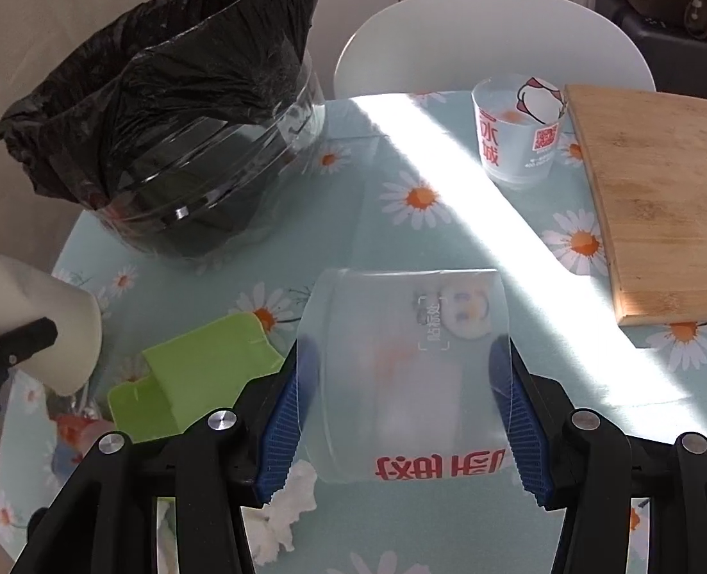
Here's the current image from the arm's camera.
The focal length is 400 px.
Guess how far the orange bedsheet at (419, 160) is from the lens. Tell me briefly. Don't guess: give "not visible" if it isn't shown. not visible
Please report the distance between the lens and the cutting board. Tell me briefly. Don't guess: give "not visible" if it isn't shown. It's 21.7 cm away.
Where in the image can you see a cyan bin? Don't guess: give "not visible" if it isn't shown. not visible
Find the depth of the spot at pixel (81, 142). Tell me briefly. 17.4 cm, roughly.
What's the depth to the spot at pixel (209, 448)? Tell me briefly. That's 7.1 cm.
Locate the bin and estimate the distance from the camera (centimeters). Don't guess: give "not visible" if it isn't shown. (175, 122), 18.8 cm
